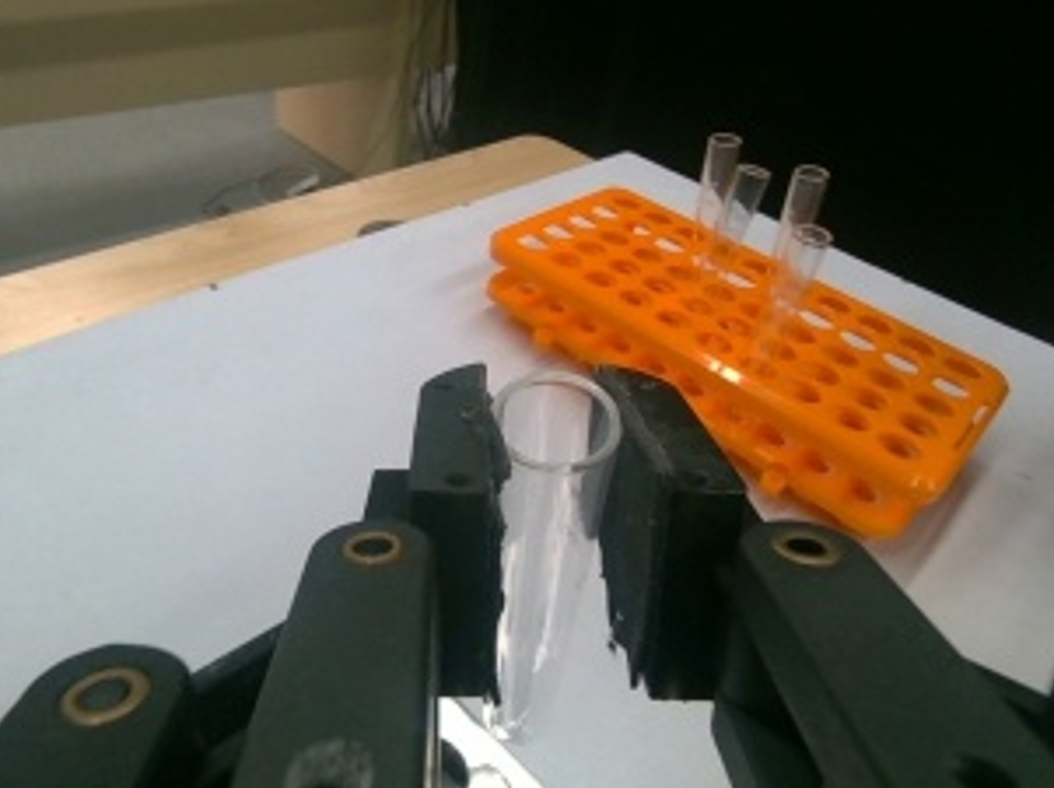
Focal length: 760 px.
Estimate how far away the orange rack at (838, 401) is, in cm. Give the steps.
True size ≈ 23.8 cm
Opposite edges: (496, 241), (959, 467)
Apparent size = sqrt((959 - 496)^2 + (467 - 241)^2) = 515 px
Distance from the camera = focal length * true size / apparent size = 760 * 23.8 / 515 = 35.1 cm
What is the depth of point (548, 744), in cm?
25.0
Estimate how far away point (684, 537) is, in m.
0.080
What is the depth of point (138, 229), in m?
1.713
